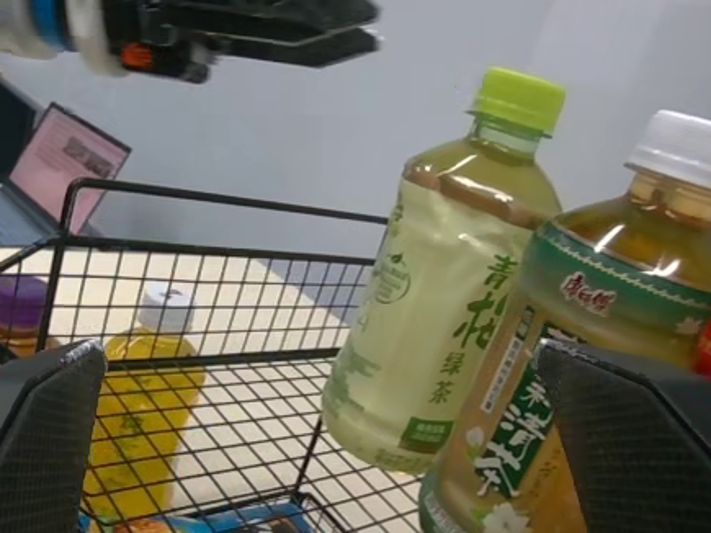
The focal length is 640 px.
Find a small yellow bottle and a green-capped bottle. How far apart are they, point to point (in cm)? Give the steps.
Small yellow bottle: pixel (147, 404), depth: about 35.1 cm
Green-capped bottle: pixel (474, 198), depth: about 21.1 cm
Gap across the image: about 16.4 cm
Depth gap = 35.1 - 21.1 = 14.0 cm
Total distance = sqrt(gap across the image^2 + depth gap^2) = sqrt(16.4^2 + 14.0^2) = 21.6 cm
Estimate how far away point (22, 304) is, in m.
0.305
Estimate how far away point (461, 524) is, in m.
0.202
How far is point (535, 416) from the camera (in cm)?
18.4
